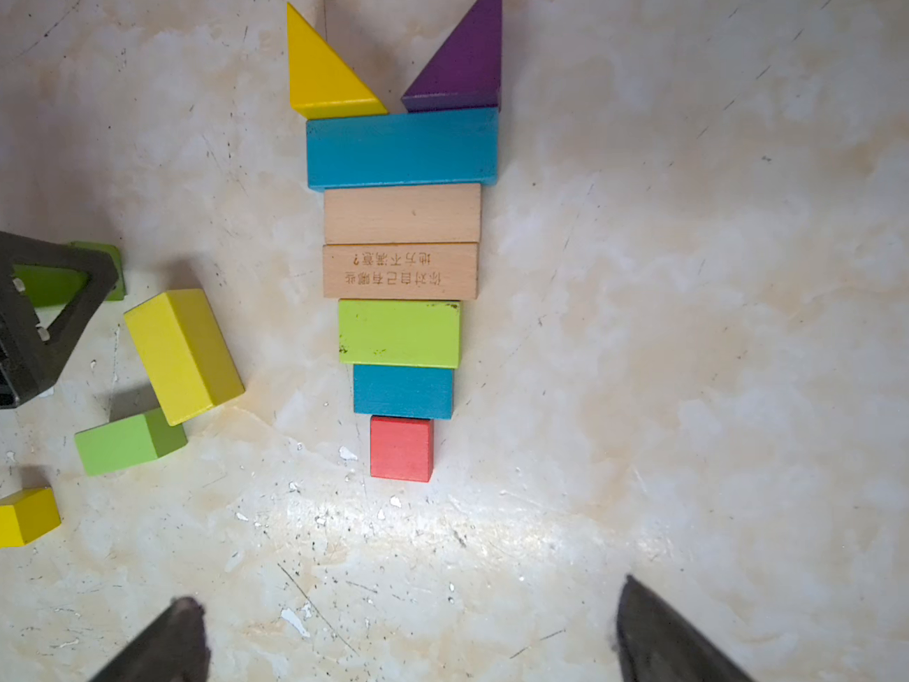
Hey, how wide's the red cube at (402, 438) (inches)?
1.2 in
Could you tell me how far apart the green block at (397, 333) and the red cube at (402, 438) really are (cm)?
4.9 cm
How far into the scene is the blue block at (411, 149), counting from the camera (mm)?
213 mm
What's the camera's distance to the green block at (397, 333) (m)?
0.227 m
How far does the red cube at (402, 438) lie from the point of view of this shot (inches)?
9.2 in
